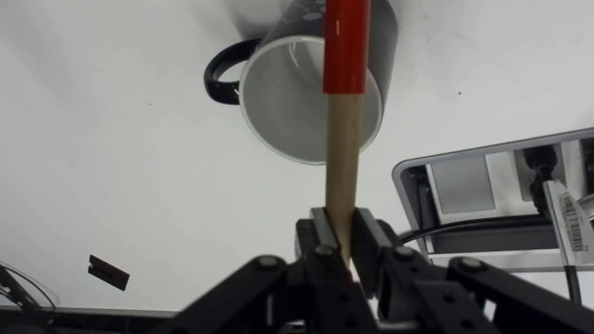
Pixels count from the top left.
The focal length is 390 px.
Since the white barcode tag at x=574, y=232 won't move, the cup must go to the right in the image to meet it.
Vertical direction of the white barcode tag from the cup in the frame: down
